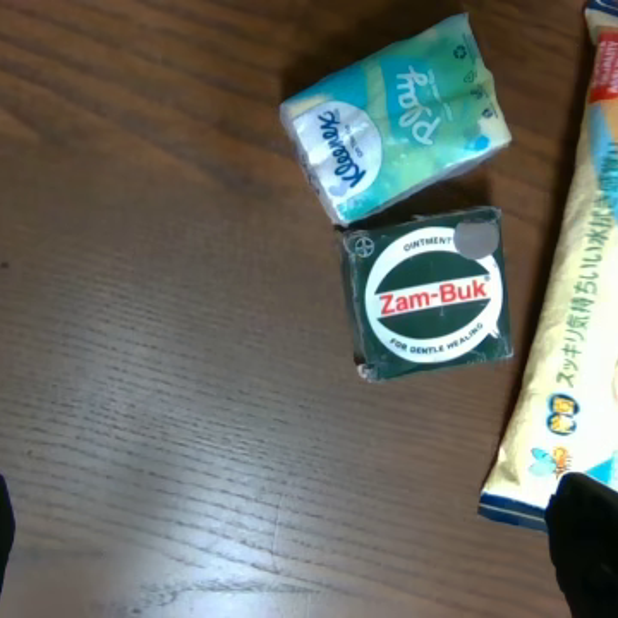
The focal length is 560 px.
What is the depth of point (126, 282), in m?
0.244
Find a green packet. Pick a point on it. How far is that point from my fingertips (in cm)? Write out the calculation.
Where the fingertips would meet: pixel (270, 507), depth ≈ 9.5 cm
Green packet: pixel (395, 122), depth ≈ 20.3 cm
Forward = object depth − fingertip depth = 20.3 − 9.5 = 10.8 cm
Right of the fingertips ≈ 4.5 cm
Down from the fingertips ≈ -10.2 cm
Total distance = √(forward² + right² + down²) = √(10.8² + 4.5² + (-10.2)²) = 15.5 cm
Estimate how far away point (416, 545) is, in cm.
27.4
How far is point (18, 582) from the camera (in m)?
0.270
